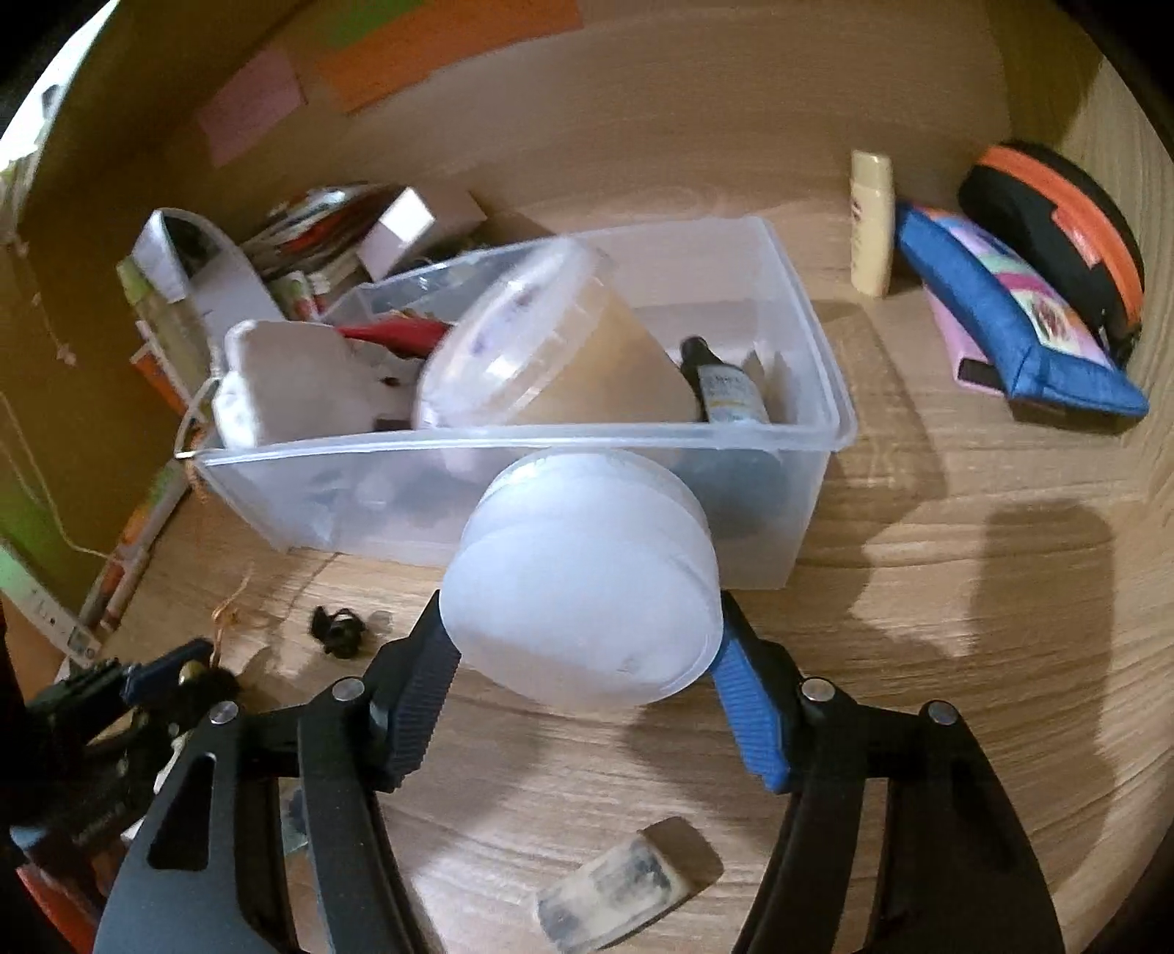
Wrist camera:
the white round jar is the destination; in depth from the camera, the cream bottle located at column 872, row 219 goes closer
the depth move for the cream bottle located at column 872, row 219 to reach the white pouch, relative to the camera, is closer
Sliding the white round jar over to the white pouch would move it in the image in this vertical direction: up.
Judged by distance to the camera, the small dark bottle located at column 723, row 381 versus the white round jar is farther.
